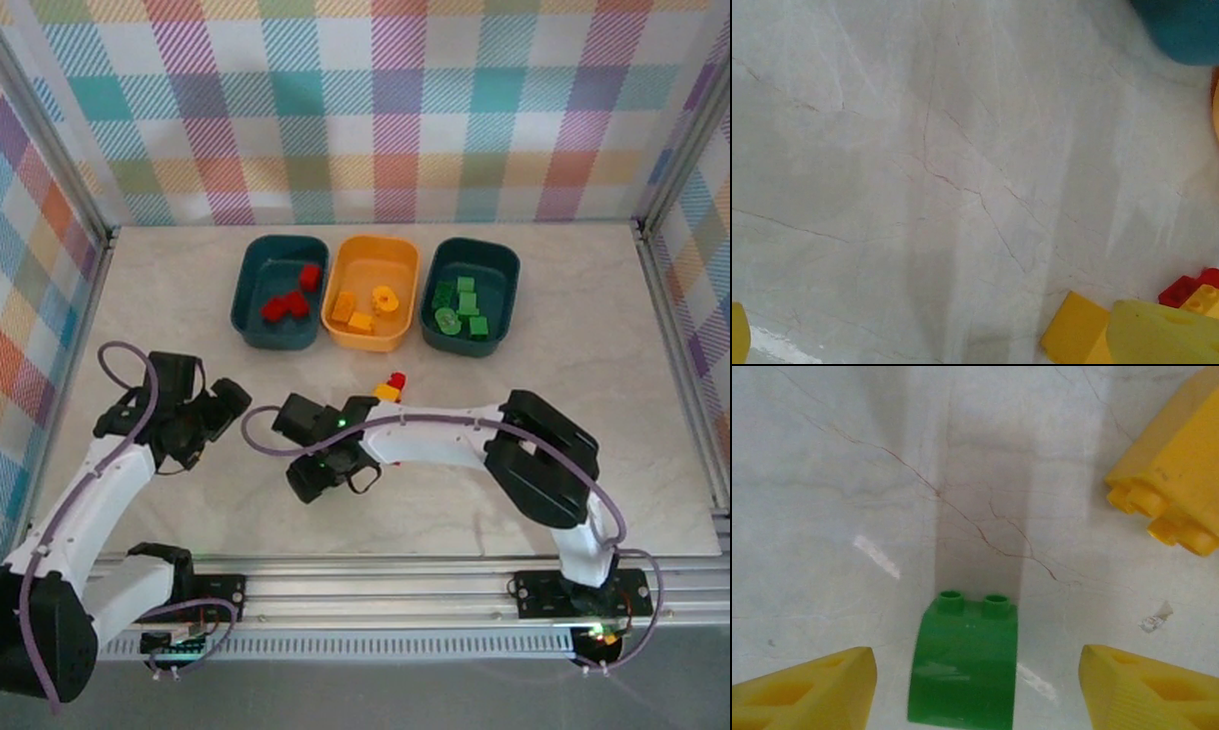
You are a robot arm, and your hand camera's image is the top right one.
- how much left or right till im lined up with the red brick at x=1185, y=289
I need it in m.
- 0.194 m right
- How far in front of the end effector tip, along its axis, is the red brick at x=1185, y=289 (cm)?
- 14.9 cm
